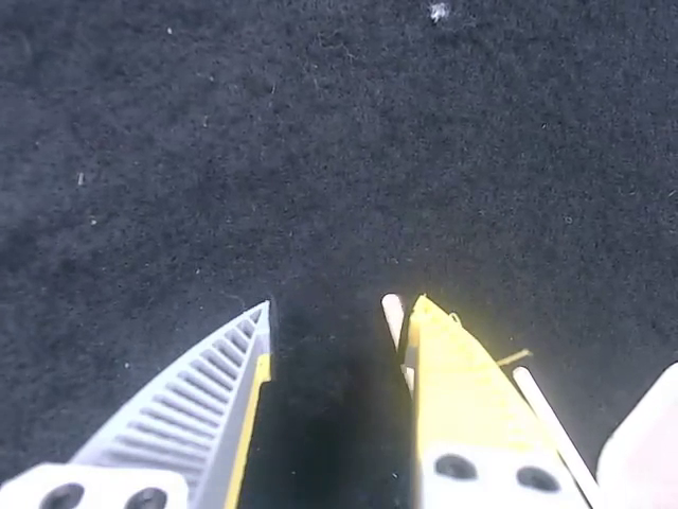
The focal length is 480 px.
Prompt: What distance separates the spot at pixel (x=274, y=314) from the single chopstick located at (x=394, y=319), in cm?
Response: 3.9 centimetres

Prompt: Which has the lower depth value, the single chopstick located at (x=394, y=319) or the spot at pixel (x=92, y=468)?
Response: the spot at pixel (x=92, y=468)

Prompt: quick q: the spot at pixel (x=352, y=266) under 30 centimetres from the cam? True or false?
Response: true

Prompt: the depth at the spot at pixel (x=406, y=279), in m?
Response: 0.156 metres

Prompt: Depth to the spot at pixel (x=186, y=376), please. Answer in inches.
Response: 3.9 inches

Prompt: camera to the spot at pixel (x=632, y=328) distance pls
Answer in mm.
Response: 182 millimetres

